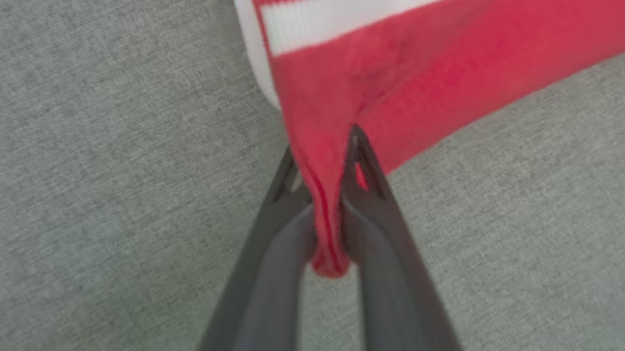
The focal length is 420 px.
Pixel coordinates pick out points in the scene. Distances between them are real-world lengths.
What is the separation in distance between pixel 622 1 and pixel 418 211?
0.341ft

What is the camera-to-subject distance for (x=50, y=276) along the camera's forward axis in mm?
128

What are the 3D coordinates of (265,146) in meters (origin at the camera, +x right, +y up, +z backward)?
(-0.014, 0.009, -0.129)

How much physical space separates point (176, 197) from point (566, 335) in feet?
0.472

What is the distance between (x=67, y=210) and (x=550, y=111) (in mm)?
159

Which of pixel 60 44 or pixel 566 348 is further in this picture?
pixel 566 348

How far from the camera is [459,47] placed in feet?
0.414

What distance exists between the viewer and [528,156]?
0.462ft

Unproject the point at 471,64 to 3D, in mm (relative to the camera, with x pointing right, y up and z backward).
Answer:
(51, 36, -129)

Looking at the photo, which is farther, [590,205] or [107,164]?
[590,205]

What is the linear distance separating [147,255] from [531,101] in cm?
13.4

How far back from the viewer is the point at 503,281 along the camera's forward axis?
0.480ft

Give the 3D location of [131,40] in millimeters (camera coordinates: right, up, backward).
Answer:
(-55, 41, -122)

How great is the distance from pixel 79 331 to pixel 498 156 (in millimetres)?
143

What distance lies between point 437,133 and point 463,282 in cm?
5.1

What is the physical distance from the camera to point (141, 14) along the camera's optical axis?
12.1 cm

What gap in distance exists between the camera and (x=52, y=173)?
12.4 centimetres

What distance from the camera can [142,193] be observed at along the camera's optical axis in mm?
127

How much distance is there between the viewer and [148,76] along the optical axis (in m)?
0.123

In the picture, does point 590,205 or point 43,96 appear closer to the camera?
point 43,96

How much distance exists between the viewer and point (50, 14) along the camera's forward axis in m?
0.119
